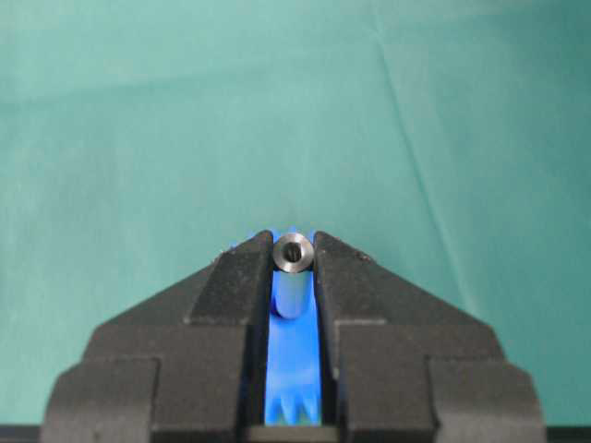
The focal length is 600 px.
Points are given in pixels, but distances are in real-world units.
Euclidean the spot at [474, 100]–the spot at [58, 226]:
23.3 cm
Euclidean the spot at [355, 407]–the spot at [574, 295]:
23.6 cm
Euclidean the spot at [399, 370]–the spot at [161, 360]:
3.3 cm
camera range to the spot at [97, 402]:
7.9 cm
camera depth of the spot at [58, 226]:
31.0 cm
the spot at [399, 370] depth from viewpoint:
8.3 cm
